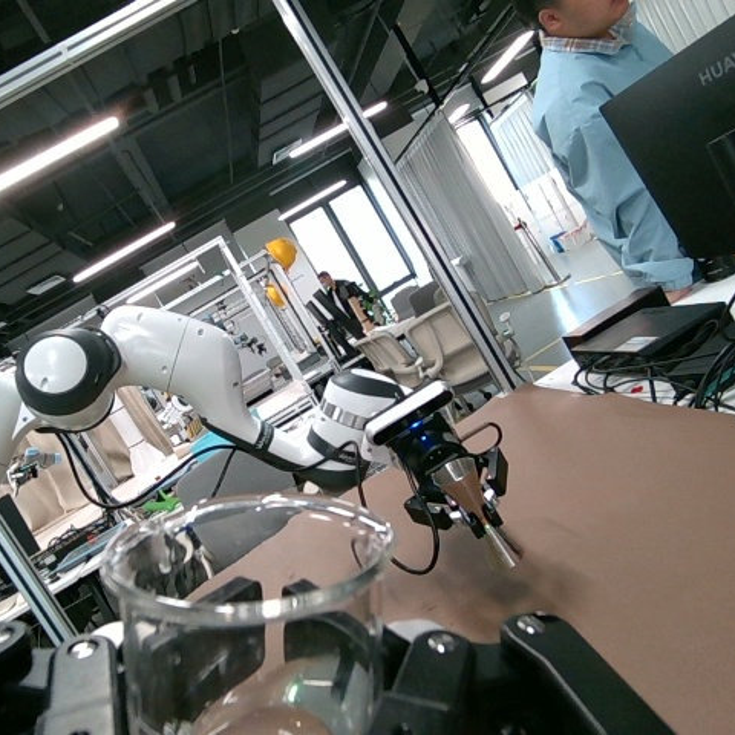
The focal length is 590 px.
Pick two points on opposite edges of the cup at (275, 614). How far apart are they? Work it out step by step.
Physical size ≈ 4.6 cm
Opposite edges: (121, 614), (378, 614)
Apparent size = 378 - 121 = 257 px
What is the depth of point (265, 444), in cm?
82.7
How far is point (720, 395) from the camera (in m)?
0.840
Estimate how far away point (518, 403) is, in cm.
127.6
